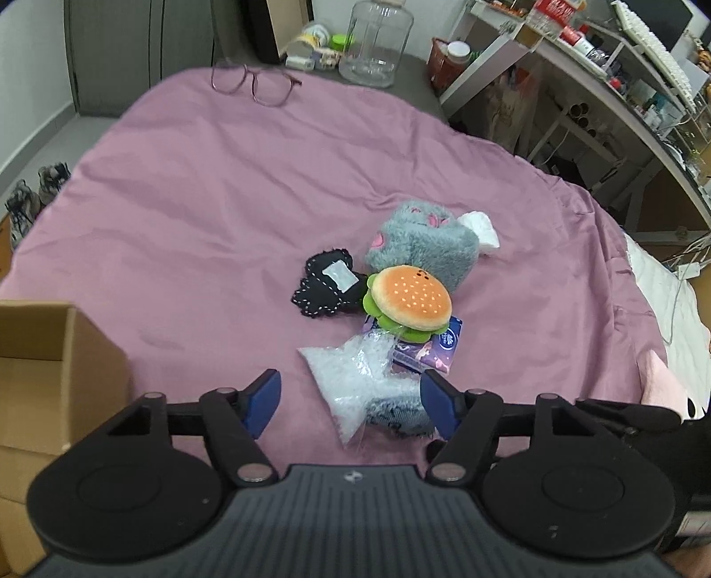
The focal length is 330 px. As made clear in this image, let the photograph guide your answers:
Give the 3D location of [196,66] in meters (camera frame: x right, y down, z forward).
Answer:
(-0.526, -0.773, 0.824)

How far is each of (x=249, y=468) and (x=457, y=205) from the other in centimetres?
37.4

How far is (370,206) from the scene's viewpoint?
1.081ft

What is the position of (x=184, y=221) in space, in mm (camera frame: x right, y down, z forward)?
(-151, -68, 265)

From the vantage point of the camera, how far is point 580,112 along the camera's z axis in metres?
0.650

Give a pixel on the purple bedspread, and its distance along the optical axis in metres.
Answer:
[199,214], 0.273 metres

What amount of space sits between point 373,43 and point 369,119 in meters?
0.253

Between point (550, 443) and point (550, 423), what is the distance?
1.2cm

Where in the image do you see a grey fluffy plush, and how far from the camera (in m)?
(421, 239), 0.244 m

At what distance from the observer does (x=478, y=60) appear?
0.466m

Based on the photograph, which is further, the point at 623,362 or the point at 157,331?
the point at 623,362

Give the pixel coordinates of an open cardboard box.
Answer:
[40,355]

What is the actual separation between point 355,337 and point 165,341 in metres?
0.139

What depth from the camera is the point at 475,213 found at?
334 mm

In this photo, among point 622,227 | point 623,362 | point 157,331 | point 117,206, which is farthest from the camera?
point 622,227

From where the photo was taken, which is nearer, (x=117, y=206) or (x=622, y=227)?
(x=117, y=206)

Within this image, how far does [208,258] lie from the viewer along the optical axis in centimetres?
25.6

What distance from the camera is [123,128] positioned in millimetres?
296

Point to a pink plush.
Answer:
[661,387]

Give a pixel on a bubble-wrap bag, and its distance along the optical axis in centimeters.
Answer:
[356,378], 20.6 centimeters

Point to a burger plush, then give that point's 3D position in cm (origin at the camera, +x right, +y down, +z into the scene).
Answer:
[409,297], at (3.9, 0.0, 22.3)

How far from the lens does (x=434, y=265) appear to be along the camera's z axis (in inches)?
9.72

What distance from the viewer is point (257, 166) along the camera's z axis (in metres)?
0.315
